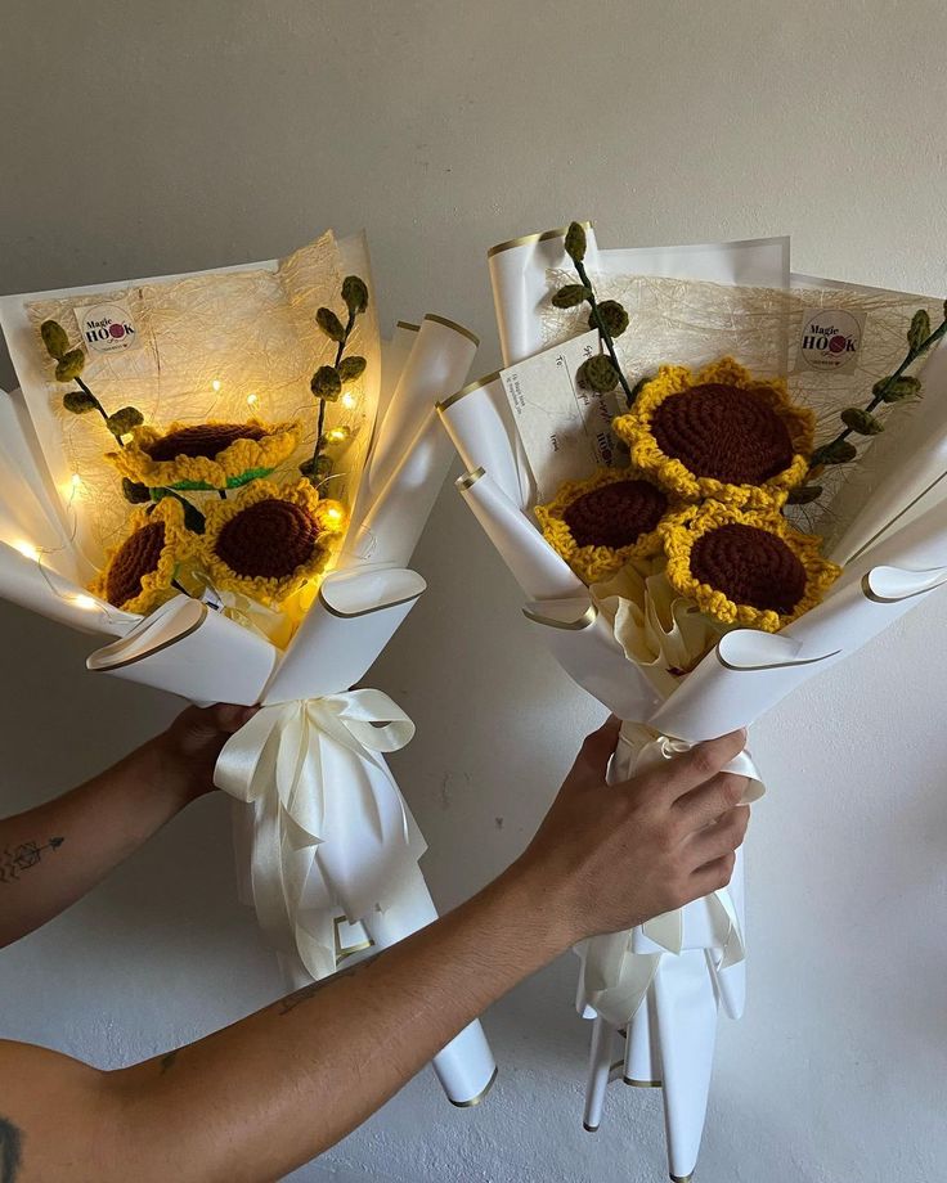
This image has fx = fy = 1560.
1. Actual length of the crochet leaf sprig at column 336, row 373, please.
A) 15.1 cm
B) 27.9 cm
A
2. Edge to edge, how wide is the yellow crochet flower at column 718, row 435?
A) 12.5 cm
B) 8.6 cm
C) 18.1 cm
A
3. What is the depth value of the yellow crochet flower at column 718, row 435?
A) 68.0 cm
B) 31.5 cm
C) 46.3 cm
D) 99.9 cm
D
